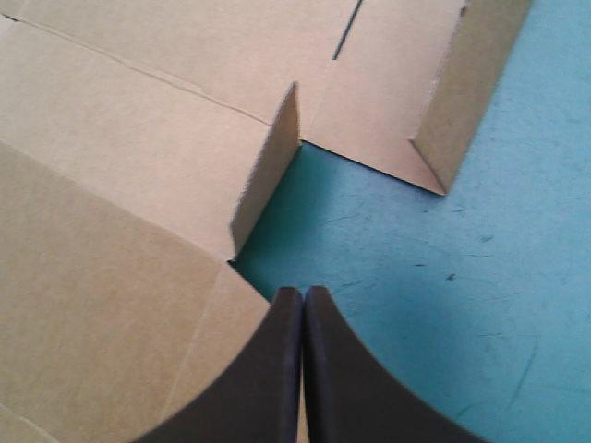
<question>30 in: is the spot at (442, 17) farther than that from the camera?</question>
<answer>no</answer>
<question>what is distance of the spot at (235, 366) to the camera
(Unit: inches) Number only.</question>
<answer>3.2</answer>
<question>What's the range from the camera to the spot at (15, 246) (inches)? Number only.</question>
<answer>13.8</answer>
<question>The spot at (172, 255) is less than 8.8 in from camera, true?</question>
<answer>no</answer>
<question>Under 6.9 in from the camera, the spot at (204, 41)?</question>
<answer>no</answer>
<question>How far into the scene is the spot at (326, 204), counting from the camera (inches)? Number only.</question>
<answer>12.2</answer>
<question>What's the camera's distance to the spot at (390, 306) (inches)? Number only.</question>
<answer>11.4</answer>
